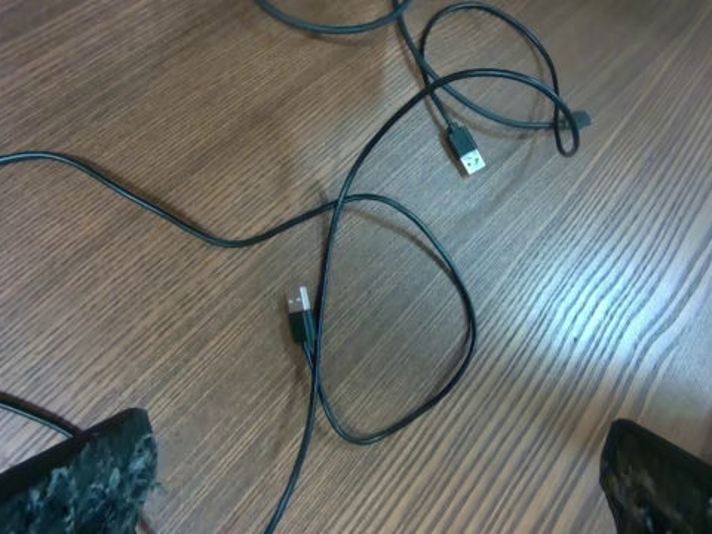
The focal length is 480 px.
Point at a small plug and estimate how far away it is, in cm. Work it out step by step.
Location: (462, 141)
Opposite edges: (453, 125), (476, 171)
Span in the image = √((476 - 453)² + (171 - 125)²) = 51 px
True span ≈ 3.4 cm
Distance from the camera = focal length × true span / span in the image = 480 × 3.4 / 51 = 32.0 cm
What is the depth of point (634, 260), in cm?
36.4
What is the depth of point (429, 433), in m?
0.28
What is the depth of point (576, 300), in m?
0.34
